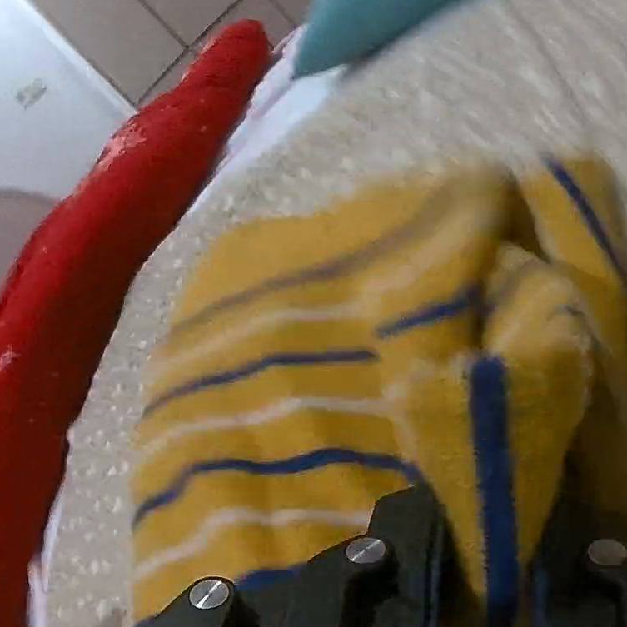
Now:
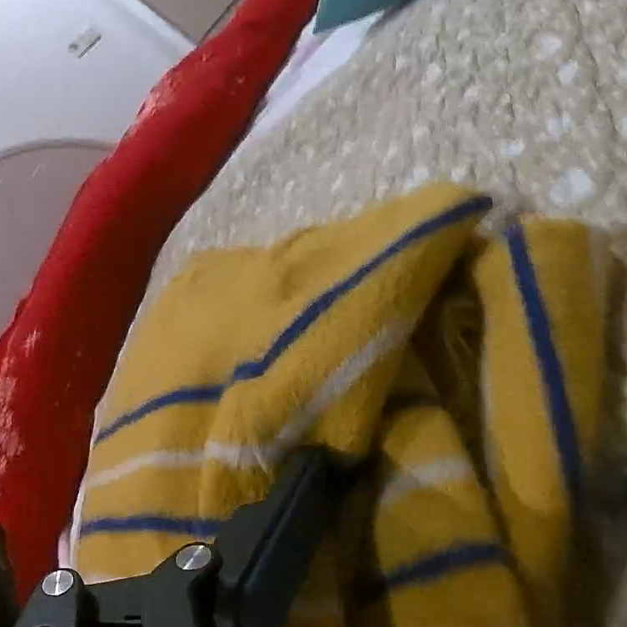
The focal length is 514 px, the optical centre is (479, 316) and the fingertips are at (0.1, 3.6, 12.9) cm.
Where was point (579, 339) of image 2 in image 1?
[618, 237]
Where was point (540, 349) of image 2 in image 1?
[602, 243]
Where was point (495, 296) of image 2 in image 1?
[545, 203]
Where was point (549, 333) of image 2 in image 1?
[603, 230]
